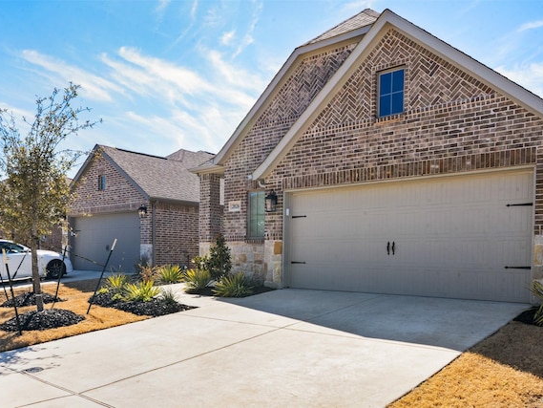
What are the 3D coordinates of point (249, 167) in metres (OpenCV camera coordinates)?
(-0.69, -1.13, 13.61)

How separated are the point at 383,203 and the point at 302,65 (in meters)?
5.54

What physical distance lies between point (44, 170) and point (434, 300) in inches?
316

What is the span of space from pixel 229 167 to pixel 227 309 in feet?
19.6

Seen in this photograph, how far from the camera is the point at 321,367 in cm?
519

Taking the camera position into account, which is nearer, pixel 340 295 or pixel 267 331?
pixel 267 331

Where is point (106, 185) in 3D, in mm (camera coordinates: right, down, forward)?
(-7326, -804, 19273)

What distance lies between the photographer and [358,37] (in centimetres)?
1209

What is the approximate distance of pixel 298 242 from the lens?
37.9ft

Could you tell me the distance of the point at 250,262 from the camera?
1304cm

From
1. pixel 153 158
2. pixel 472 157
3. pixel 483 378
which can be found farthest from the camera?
pixel 153 158

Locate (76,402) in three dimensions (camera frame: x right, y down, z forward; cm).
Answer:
(-199, 202, 442)

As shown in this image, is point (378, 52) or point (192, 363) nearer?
point (192, 363)

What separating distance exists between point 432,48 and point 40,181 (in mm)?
8280

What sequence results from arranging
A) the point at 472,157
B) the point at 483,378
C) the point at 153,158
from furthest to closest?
the point at 153,158 → the point at 472,157 → the point at 483,378

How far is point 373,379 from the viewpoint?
15.5ft

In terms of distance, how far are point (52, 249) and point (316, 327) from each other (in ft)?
52.8

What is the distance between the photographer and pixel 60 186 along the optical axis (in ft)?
27.5

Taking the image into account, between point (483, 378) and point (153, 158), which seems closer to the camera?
point (483, 378)

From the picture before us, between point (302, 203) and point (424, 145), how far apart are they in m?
3.47

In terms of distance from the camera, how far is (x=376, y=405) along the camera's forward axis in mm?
4088

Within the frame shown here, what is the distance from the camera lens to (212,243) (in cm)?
1523

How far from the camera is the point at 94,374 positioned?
5331 mm
